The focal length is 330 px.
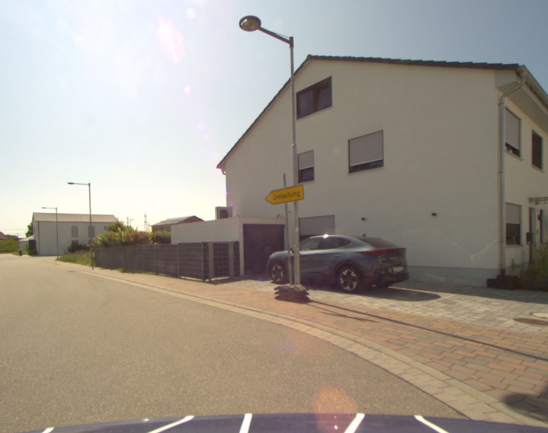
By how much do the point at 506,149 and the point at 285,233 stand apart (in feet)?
27.5

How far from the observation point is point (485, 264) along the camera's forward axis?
987 centimetres

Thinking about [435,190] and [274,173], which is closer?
[435,190]

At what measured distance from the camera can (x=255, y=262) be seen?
1352 centimetres

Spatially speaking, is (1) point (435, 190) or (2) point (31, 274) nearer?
(1) point (435, 190)

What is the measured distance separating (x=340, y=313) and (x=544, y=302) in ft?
16.8

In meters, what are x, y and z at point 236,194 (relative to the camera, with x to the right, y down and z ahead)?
(-2.19, -1.17, 18.42)

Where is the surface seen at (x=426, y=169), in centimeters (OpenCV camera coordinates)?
(480, -145, 1121)

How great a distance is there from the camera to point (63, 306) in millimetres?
8669

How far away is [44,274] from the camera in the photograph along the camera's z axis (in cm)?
1868

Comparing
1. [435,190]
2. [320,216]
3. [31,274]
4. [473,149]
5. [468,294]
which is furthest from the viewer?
[31,274]

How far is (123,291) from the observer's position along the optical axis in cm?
1117

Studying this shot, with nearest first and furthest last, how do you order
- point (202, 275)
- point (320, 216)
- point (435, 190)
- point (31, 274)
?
point (435, 190), point (202, 275), point (320, 216), point (31, 274)

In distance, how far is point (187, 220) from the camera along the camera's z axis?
7721 cm

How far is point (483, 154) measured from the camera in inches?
397

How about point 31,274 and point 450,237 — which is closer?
point 450,237

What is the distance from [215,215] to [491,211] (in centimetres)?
1184

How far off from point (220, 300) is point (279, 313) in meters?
2.42

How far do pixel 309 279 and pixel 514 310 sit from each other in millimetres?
4693

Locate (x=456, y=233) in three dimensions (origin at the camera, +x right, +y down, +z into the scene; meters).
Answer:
(5.43, 0.55, 10.44)

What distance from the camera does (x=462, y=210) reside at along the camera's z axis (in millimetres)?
10366

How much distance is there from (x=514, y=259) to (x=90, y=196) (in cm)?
2622

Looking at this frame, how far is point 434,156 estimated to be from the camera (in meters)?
11.1
